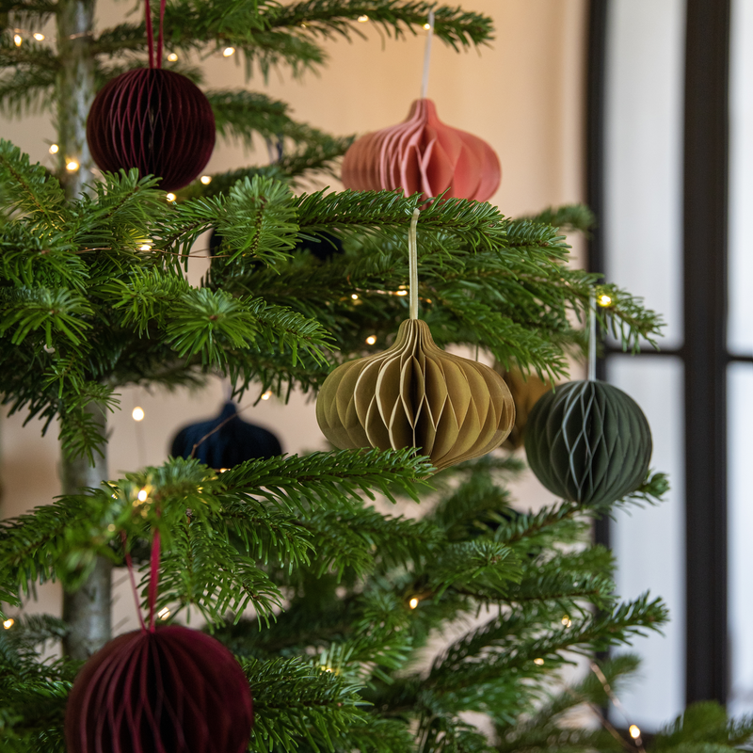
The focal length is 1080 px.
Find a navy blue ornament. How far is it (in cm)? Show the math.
Location: (225, 440)
Edge pixels: (172, 440), (279, 440)
Size in pixels = 279 − 172 = 107 px
Physical size ≈ 6.5 cm
Distance = focal length × physical size / size in pixels = 1080 × 6.5 / 107 = 65.6 cm
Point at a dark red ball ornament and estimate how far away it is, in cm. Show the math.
Location: (152, 126)
Edge pixels: (90, 109), (214, 144)
Size in pixels = √((214 − 90)² + (144 − 109)²) = 129 px
Physical size ≈ 6.2 cm
Distance = focal length × physical size / size in pixels = 1080 × 6.2 / 129 = 51.9 cm
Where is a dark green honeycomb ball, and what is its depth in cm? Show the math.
Location: (588, 442)
Edge pixels: (533, 409), (645, 475)
Size in pixels = √((645 − 533)² + (475 − 409)²) = 130 px
Physical size ≈ 6.6 cm
Distance = focal length × physical size / size in pixels = 1080 × 6.6 / 130 = 54.8 cm
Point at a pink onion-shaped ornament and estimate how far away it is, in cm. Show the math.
Location: (424, 159)
Edge pixels: (346, 153), (499, 163)
Size in pixels = √((499 − 346)² + (163 − 153)²) = 153 px
Physical size ≈ 8.2 cm
Distance = focal length × physical size / size in pixels = 1080 × 8.2 / 153 = 57.9 cm
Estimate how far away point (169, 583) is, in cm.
44.7
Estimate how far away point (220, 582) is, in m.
0.443
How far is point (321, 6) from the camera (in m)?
0.590
